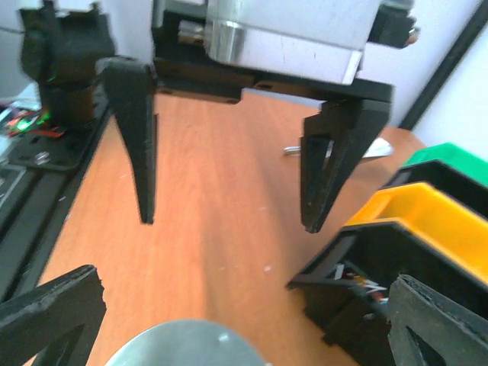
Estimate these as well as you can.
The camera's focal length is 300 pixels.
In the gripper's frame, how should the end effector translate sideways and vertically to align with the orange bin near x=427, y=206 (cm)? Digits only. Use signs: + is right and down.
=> (23.2, 12.3)
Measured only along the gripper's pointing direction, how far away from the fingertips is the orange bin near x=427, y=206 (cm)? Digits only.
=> 26.6
